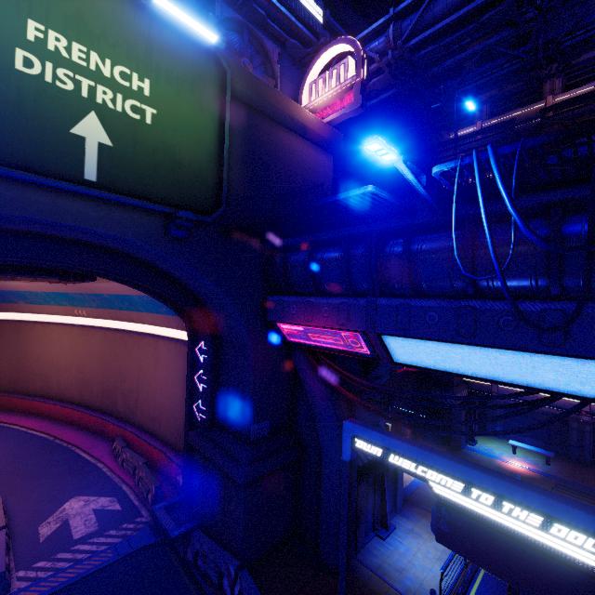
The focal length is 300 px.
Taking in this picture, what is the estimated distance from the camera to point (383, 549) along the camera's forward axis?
40.5ft

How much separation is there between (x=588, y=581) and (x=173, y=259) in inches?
438

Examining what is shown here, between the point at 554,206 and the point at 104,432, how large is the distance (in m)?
27.0

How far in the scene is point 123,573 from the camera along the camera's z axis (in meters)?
11.1

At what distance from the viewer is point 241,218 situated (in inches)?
446

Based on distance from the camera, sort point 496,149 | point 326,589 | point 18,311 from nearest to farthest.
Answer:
1. point 496,149
2. point 326,589
3. point 18,311

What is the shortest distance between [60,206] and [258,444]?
1034 centimetres

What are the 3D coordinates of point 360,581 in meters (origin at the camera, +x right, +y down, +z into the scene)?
(2.30, 10.42, 10.91)

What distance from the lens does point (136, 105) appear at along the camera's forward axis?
26.7ft

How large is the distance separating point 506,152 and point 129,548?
1763 cm

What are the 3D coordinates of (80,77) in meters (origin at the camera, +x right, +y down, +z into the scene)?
(-5.31, -5.38, 7.27)

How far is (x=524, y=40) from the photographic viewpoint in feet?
85.1

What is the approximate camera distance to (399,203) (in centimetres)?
679

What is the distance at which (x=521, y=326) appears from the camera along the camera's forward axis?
20.0 ft

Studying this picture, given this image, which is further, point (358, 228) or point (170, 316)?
point (170, 316)

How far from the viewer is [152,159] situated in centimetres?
847

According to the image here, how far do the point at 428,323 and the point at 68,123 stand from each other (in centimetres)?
1001

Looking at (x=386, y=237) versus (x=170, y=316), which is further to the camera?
(x=170, y=316)

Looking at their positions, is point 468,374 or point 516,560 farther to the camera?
point 468,374

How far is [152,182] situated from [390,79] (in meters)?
13.2

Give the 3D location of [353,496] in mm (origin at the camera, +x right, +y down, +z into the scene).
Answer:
(2238, 7934, 11836)

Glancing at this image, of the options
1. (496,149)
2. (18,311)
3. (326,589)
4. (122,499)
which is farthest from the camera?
(18,311)

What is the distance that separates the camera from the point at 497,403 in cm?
2353
